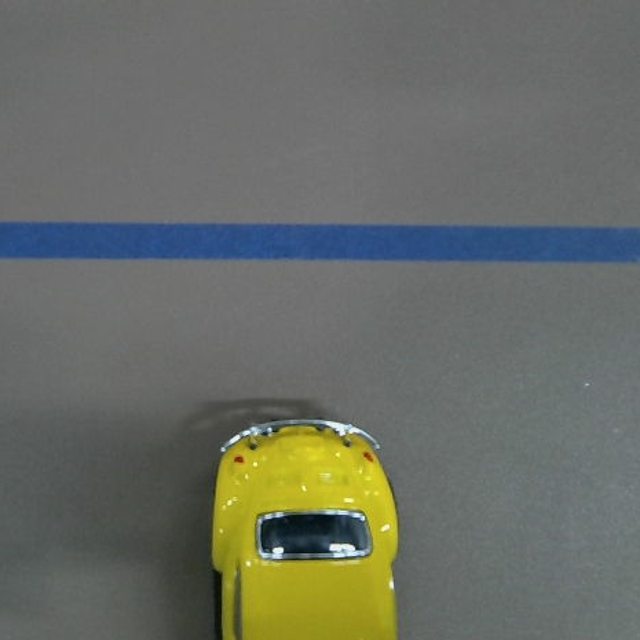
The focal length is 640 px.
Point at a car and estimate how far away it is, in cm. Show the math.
Location: (306, 536)
Edges: (212, 540), (398, 540)
Size in pixels = 398 − 212 = 186 px
True size ≈ 4.3 cm
Distance from the camera = focal length × true size / size in pixels = 640 × 4.3 / 186 = 14.8 cm
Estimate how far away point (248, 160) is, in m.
0.179
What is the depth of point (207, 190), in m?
0.178
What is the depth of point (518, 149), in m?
0.181
